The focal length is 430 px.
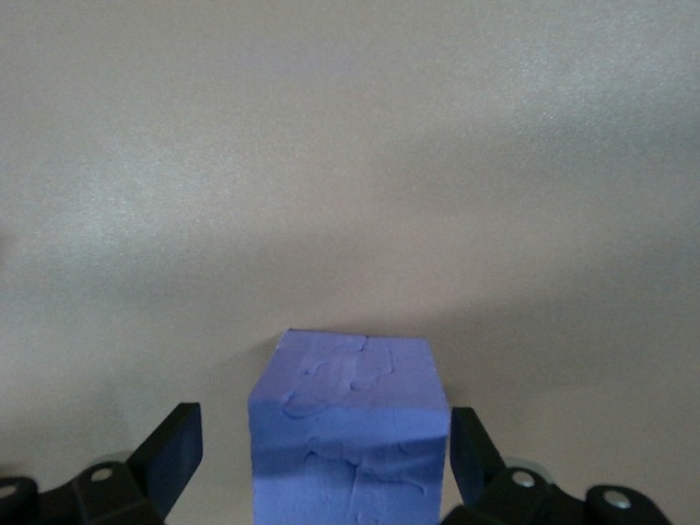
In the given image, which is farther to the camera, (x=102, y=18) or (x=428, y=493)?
(x=102, y=18)

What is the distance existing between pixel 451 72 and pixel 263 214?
0.092 meters

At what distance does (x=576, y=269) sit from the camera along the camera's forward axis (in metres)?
0.171

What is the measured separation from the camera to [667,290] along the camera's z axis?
0.170 m

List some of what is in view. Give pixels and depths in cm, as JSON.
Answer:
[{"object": "purple block", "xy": [350, 420], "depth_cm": 12.8}]

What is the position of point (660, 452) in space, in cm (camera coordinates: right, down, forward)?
(13.5, 8.1, 18.5)

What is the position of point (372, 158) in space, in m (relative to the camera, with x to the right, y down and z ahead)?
(0.008, -0.043, 0.168)

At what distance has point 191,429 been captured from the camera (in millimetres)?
142

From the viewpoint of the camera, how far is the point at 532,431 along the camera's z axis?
187 millimetres

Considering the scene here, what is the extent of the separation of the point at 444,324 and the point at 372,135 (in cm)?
8.3

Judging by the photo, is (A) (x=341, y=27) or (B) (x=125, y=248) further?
(B) (x=125, y=248)

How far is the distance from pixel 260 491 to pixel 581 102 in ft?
0.581

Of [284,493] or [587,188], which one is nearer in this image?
[284,493]

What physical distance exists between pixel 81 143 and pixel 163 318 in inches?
3.18

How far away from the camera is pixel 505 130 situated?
162mm

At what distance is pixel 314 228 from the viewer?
175 mm

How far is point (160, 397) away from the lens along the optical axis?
0.197m

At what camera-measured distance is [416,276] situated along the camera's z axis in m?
0.176
